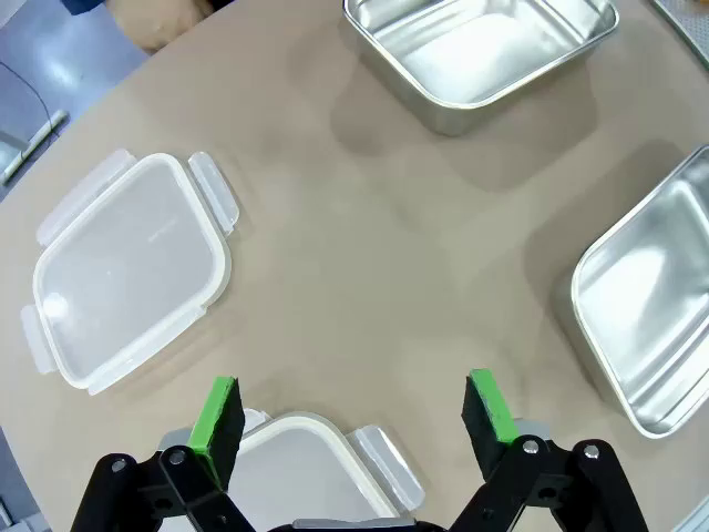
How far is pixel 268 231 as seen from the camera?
265mm

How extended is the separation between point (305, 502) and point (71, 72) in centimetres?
208.2

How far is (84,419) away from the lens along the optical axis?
0.27 m

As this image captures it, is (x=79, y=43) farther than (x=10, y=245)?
Yes

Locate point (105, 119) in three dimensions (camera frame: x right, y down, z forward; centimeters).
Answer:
(-22.3, -13.7, 29.5)

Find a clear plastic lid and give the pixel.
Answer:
(305, 466)

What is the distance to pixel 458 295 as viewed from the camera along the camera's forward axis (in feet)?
0.81

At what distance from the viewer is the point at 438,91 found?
0.27m

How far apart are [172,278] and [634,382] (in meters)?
0.33

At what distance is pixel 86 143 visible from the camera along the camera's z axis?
0.29m

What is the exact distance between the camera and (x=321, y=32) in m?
0.28

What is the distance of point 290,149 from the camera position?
27.0 centimetres

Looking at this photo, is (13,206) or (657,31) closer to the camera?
(657,31)

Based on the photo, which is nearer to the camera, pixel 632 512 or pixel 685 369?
pixel 632 512

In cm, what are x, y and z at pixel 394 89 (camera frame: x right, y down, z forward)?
(2.8, -12.7, 26.0)

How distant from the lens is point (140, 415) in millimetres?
261

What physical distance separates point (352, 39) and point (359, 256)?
17.2 centimetres

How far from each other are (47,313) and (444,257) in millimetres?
327
